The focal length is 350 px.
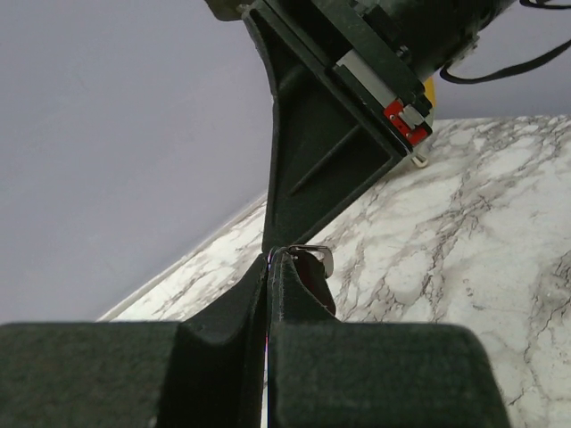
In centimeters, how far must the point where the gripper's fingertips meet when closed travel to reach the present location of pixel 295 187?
4.1

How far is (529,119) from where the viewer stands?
55.9 centimetres

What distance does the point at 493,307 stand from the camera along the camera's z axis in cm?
31.8

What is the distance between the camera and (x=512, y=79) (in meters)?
0.588

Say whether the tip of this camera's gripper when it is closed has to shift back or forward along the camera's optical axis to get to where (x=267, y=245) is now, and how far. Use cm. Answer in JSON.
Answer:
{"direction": "forward", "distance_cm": 2.8}

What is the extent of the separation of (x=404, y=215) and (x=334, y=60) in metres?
0.364

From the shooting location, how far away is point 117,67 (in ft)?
1.795

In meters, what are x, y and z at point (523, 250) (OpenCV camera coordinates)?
(0.241, 0.032, 0.356)

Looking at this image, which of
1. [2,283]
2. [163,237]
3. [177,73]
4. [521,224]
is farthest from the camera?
[163,237]

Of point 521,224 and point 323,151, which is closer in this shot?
point 323,151

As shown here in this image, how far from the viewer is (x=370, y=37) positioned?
14.2 centimetres

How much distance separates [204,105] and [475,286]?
53.0cm

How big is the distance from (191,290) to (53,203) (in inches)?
9.81

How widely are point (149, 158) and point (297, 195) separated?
50.3cm

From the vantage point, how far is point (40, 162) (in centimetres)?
51.2

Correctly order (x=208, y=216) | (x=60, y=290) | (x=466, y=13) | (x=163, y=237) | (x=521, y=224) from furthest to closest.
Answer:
1. (x=208, y=216)
2. (x=163, y=237)
3. (x=60, y=290)
4. (x=521, y=224)
5. (x=466, y=13)

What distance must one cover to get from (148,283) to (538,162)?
2.104 ft

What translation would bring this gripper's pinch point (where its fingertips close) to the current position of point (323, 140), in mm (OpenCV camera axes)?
(24, -56, 17)

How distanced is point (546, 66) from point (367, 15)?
564 mm

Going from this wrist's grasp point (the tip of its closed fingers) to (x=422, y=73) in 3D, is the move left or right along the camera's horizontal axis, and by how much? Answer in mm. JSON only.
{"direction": "right", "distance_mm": 69}

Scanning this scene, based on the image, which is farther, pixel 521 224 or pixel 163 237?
pixel 163 237

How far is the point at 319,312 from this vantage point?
84mm

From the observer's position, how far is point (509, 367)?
0.271m

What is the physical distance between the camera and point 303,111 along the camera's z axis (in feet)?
0.550

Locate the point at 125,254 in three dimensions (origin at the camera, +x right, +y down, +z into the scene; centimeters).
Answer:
(-28.6, 6.3, 60.8)

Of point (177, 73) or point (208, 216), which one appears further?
point (208, 216)

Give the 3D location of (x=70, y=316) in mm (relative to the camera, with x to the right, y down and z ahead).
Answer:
(-363, 163, 574)
